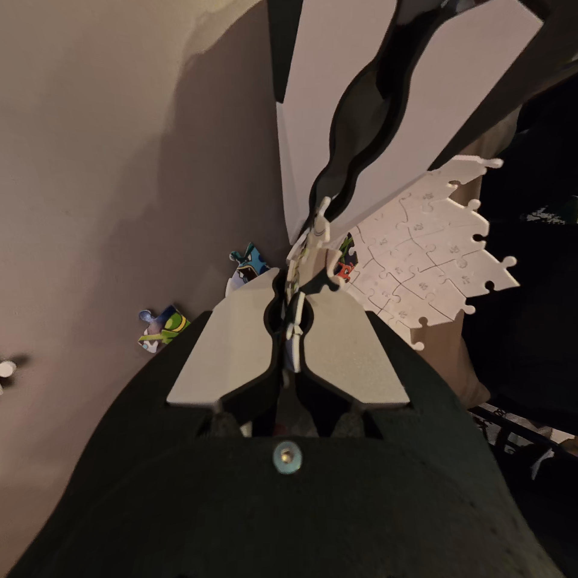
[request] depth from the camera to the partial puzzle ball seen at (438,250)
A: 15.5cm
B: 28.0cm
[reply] A
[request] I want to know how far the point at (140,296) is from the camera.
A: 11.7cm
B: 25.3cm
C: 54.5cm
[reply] A
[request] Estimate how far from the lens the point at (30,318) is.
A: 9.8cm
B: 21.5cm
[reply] A
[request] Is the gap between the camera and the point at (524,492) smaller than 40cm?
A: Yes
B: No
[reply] A
